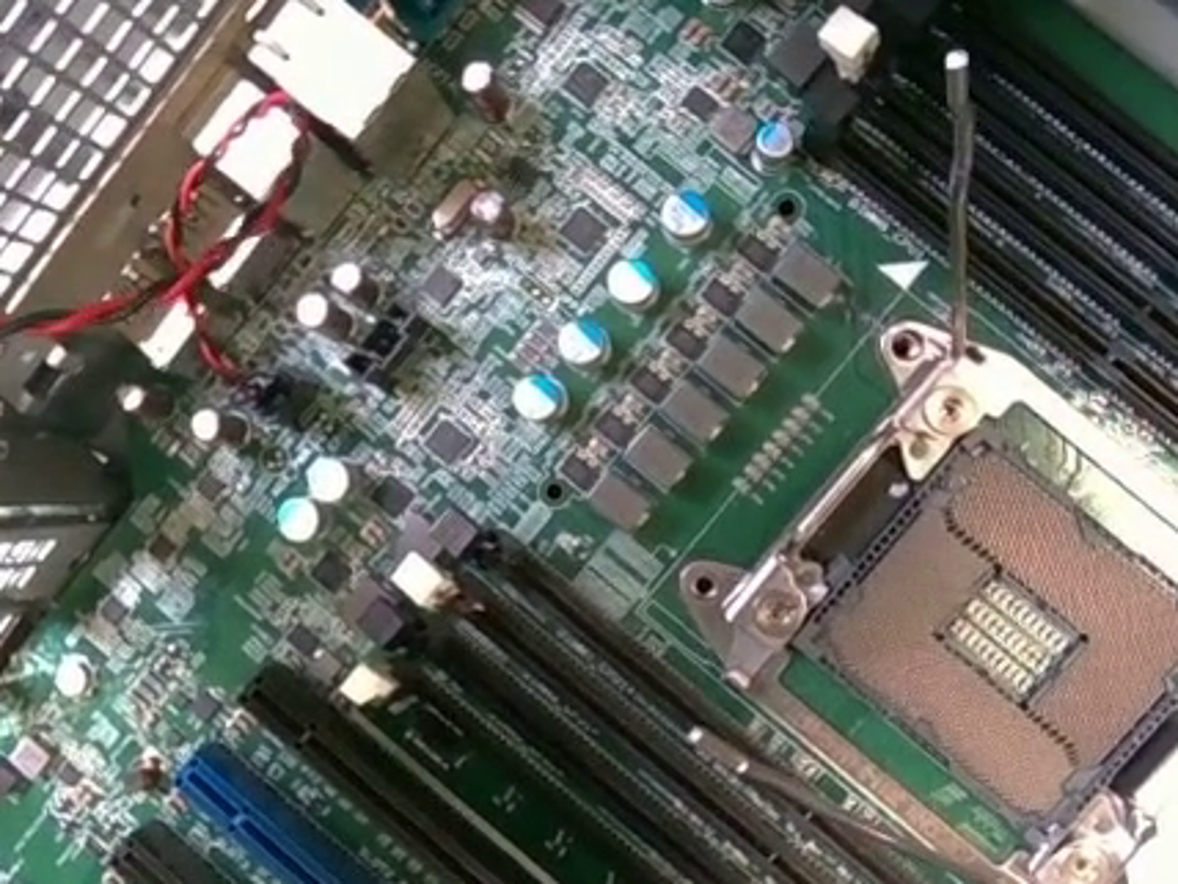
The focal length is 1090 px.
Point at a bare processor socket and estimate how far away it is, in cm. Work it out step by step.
Location: (1005, 648)
Edge pixels: (883, 529), (1143, 742)
Size in the image = sqrt((1143 - 883)^2 + (742 - 529)^2) = 336 px
True size: about 5.9 cm
Depth = focal length * true size / size in the image = 1090 * 5.9 / 336 = 19.1 cm
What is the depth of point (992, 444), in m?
0.190
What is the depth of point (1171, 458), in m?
0.191
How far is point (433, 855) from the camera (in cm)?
19.5
